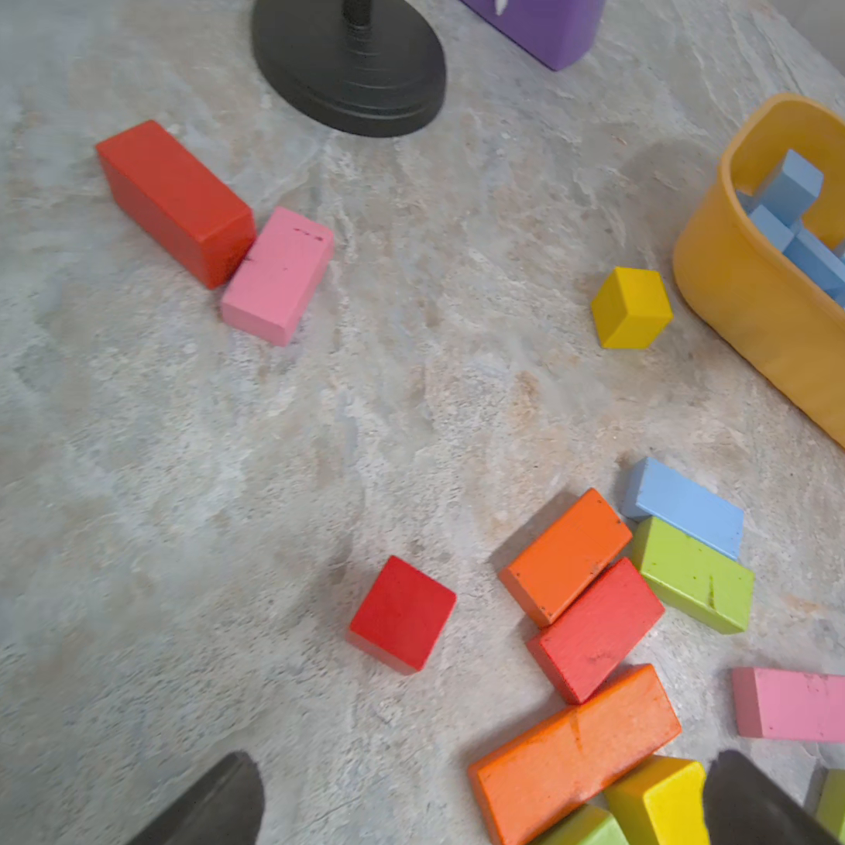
Q: how long is the long orange block seen at (567, 758)
[cm] No need to be exact. Write numbers in words.
A: Eight centimetres
Q: Depth estimate for the yellow cube seen at (655, 801), please. [cm] No need to be exact. Write numbers in words.
A: Eighteen centimetres
